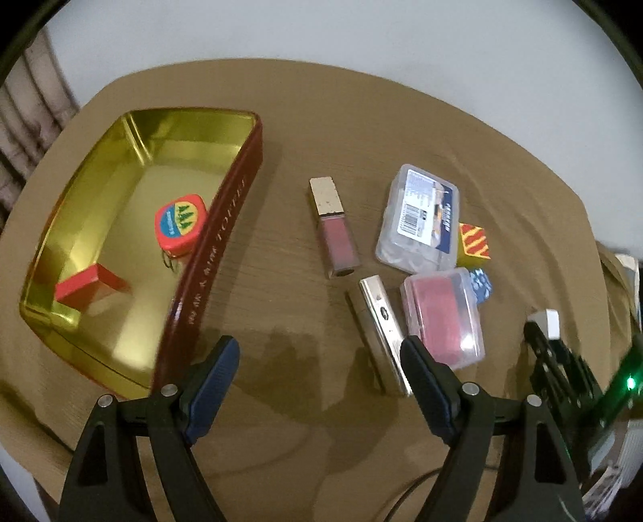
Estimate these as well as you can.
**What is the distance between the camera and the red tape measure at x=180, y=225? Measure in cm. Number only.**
17.3

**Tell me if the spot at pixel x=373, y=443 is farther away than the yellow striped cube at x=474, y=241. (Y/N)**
N

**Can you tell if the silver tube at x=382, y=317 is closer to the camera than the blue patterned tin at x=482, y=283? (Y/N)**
Y

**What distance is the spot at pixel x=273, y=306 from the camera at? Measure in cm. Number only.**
19.5

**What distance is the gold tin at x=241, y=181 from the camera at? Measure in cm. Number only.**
18.3

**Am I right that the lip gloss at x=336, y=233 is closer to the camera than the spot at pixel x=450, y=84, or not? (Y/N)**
Y

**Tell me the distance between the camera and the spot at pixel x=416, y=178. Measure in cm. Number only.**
21.1

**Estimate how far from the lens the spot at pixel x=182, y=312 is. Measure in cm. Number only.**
13.5

